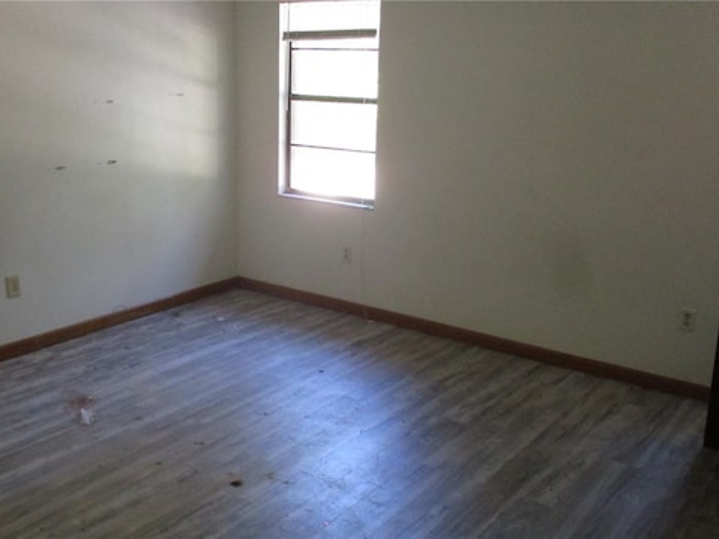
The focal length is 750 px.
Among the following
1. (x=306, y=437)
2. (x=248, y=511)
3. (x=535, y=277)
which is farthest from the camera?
(x=535, y=277)

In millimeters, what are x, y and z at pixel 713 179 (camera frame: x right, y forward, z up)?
(1684, 3669, 429)

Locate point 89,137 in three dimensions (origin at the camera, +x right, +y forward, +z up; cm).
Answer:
(-159, 432, 78)

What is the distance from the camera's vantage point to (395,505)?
2783 mm

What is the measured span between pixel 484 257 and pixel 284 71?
1.91m

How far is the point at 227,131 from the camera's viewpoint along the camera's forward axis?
5.31m

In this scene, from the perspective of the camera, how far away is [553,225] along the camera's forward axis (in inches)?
164

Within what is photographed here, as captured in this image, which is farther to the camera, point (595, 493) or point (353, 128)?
point (353, 128)

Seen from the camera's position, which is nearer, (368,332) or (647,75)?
(647,75)

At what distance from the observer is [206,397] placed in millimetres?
3667

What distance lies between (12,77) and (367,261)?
7.83 ft

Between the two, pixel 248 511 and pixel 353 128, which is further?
pixel 353 128

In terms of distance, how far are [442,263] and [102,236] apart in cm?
210

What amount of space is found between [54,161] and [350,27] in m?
1.99

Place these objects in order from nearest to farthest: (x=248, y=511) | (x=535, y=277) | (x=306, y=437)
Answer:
(x=248, y=511), (x=306, y=437), (x=535, y=277)

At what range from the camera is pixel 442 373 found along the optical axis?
4102 millimetres

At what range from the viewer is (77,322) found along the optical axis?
445 centimetres

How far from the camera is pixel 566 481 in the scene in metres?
3.01

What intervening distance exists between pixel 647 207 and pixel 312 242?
2215mm

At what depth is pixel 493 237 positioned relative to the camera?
14.4 feet

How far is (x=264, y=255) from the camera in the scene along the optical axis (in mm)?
5460

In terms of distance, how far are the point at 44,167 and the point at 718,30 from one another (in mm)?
3503

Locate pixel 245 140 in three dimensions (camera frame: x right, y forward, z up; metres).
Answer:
(-0.83, 5.37, 0.94)
